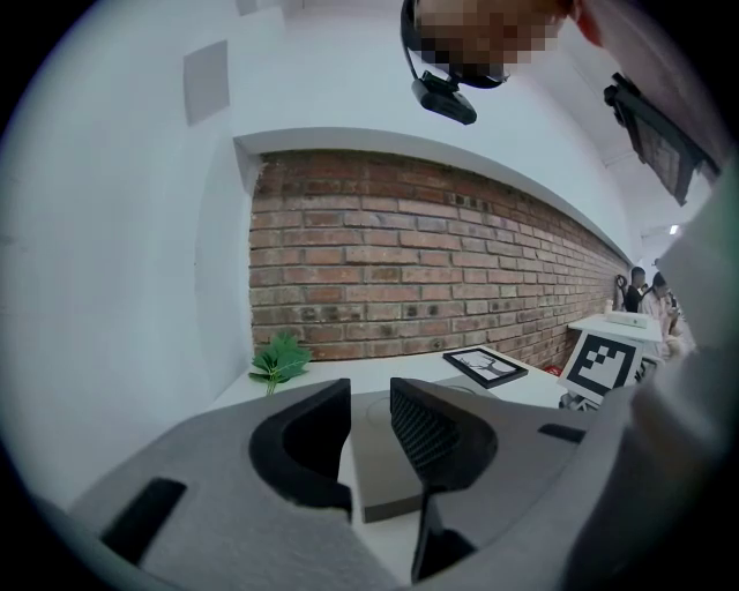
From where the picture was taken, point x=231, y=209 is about 37 cm away.
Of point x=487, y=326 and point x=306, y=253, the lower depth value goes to point x=306, y=253.
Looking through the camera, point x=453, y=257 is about 57 cm away.
